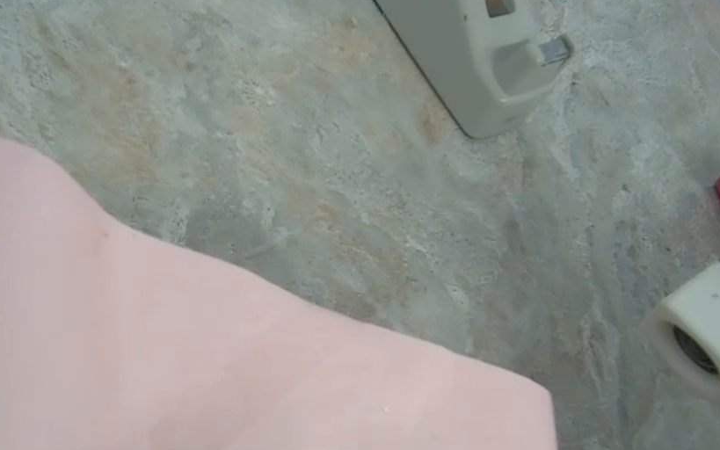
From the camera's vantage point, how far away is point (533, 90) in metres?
0.307

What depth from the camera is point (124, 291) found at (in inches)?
4.43

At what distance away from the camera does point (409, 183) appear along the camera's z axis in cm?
27.5

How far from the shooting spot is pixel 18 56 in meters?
0.203

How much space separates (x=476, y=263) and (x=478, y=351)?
3.9 centimetres

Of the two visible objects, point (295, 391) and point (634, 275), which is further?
point (634, 275)

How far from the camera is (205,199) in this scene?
21.6cm

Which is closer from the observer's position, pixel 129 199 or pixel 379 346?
pixel 379 346

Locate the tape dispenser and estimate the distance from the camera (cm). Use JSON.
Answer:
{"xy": [459, 5], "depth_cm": 29.2}

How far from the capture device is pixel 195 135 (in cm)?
22.7

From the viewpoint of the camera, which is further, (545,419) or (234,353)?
(545,419)

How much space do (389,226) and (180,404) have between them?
0.157 metres

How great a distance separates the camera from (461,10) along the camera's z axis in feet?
0.959

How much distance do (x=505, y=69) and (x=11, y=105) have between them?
211 millimetres

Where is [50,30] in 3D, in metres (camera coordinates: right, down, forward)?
(-0.117, -0.068, 0.215)

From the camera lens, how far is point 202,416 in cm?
11.1

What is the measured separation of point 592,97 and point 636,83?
0.053m

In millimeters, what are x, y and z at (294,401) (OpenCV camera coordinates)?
(-14, 35, 122)
